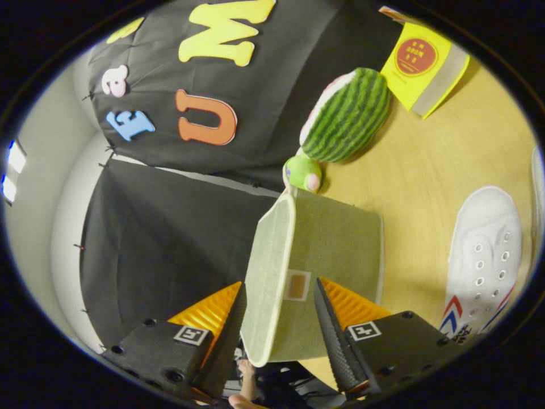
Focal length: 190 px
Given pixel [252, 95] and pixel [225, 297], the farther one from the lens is pixel [252, 95].
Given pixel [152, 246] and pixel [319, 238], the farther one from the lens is pixel [152, 246].
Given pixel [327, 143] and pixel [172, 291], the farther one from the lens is pixel [172, 291].
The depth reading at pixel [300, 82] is 48 cm.
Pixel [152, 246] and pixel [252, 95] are 108 cm apart.
